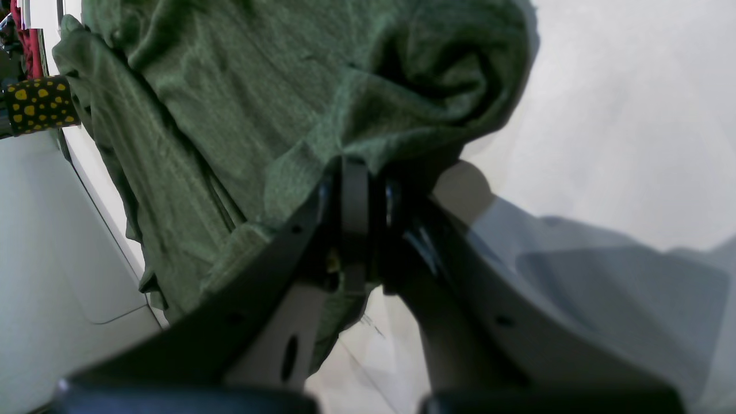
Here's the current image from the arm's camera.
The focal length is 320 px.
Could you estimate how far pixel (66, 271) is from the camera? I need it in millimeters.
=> It's about 720 mm away.
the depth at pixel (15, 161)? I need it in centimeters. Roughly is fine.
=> Pixel (15, 161) sits about 78 cm away.
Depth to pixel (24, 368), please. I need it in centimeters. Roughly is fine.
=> Estimated at 62 cm.
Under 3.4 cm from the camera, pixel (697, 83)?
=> No
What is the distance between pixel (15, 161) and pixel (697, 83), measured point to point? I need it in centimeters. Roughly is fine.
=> My estimate is 120 cm.
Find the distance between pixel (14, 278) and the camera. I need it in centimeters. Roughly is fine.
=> That's 68 cm.
